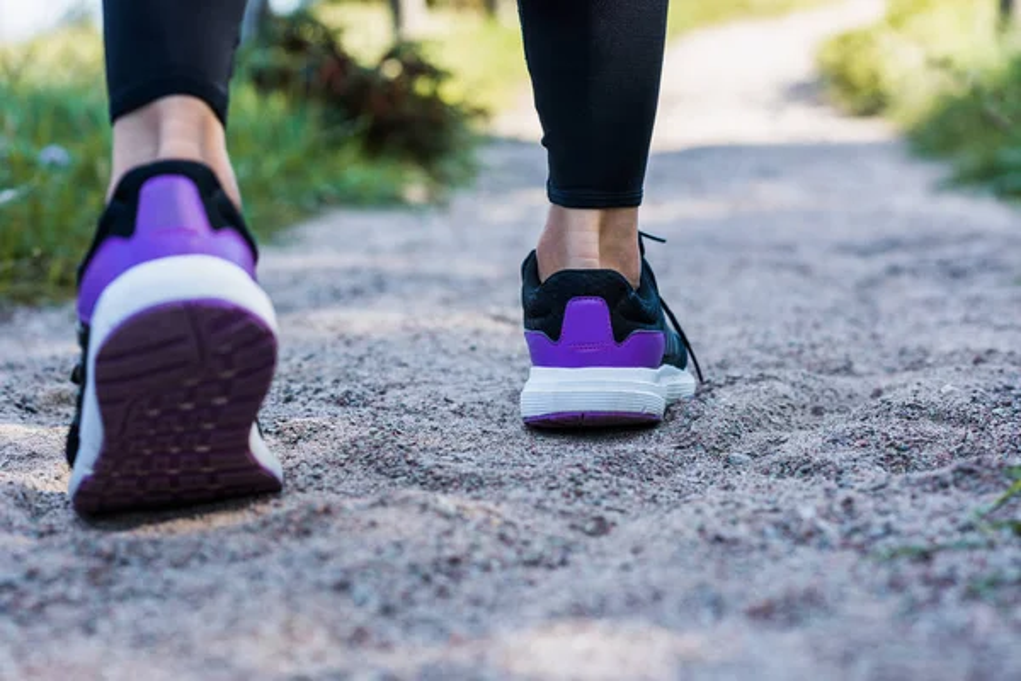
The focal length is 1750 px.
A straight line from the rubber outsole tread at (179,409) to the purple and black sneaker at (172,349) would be 0.036 metres long.
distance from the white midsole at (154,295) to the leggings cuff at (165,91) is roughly 0.117 metres
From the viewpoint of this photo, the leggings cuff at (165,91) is 0.941 metres away.
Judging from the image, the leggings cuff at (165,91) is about 0.061 metres long.
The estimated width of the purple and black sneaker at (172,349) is 0.103 metres.
